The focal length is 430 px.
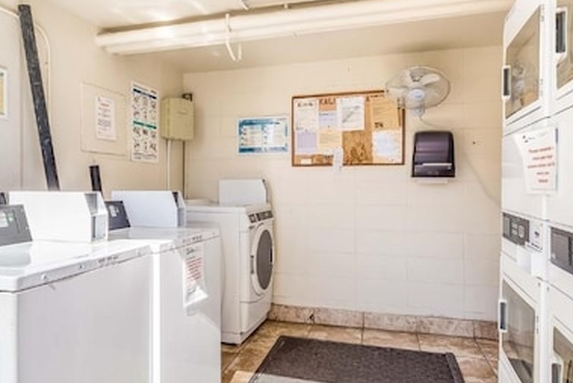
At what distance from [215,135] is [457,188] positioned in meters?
2.07

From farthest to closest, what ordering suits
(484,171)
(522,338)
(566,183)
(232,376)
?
(484,171) > (232,376) > (522,338) > (566,183)

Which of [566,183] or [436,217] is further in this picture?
[436,217]

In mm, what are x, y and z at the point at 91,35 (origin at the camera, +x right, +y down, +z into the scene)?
(-1297, -1034, 2714)

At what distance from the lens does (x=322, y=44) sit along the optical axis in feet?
10.8

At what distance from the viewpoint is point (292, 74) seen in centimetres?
380

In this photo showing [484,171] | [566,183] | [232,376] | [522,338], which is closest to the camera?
[566,183]

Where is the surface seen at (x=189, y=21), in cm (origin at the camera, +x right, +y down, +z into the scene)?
(-64, -111, 275)

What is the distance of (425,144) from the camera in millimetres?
3493

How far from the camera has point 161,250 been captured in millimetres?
1783

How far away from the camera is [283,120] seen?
383 centimetres

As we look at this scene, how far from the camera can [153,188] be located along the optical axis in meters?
3.48

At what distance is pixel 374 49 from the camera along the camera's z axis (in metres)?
3.49

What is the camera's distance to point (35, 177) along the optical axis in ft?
7.41

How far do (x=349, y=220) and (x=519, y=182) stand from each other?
2.08 meters

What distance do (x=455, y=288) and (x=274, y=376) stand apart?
1.69m

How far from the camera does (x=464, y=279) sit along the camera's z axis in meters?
3.59

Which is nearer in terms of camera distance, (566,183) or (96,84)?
(566,183)

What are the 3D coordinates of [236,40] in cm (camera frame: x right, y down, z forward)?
(-33, -96, 272)

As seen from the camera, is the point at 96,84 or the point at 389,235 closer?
the point at 96,84

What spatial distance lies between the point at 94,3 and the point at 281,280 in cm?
261

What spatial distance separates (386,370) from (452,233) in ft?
4.14

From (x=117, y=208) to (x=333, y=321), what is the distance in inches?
86.5
